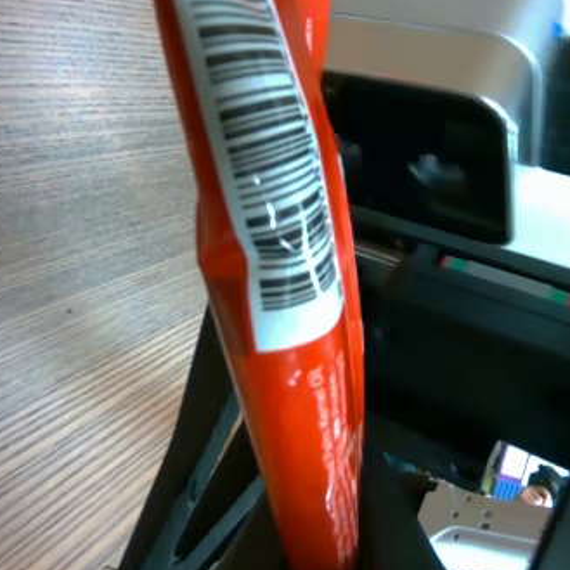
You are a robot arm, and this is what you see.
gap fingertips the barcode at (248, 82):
6.9 cm
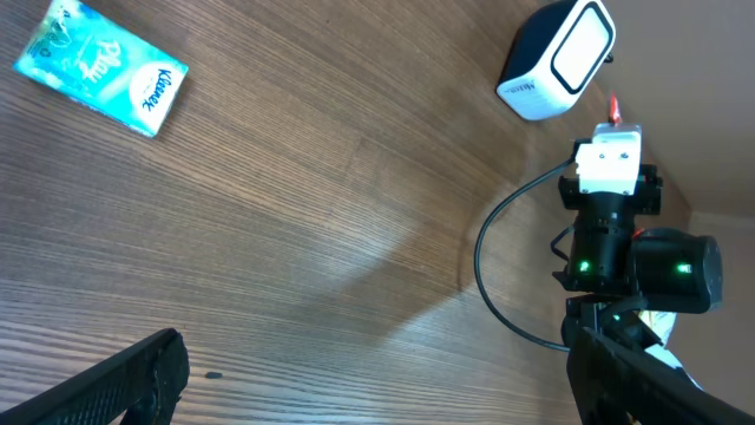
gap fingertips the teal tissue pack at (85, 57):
24.5 cm
